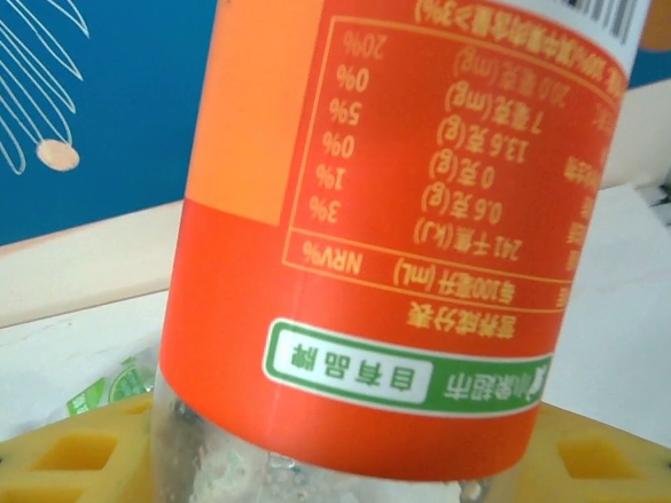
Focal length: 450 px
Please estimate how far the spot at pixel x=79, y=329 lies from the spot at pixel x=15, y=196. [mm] approx. 193 mm
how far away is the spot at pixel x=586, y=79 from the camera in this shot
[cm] approx. 5.7 cm
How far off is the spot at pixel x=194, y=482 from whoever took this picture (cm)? approx. 6.3 cm
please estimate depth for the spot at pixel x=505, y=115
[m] approx. 0.054 m
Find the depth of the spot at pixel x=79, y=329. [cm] approx. 55.4 cm
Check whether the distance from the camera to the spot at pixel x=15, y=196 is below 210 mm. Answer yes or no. no
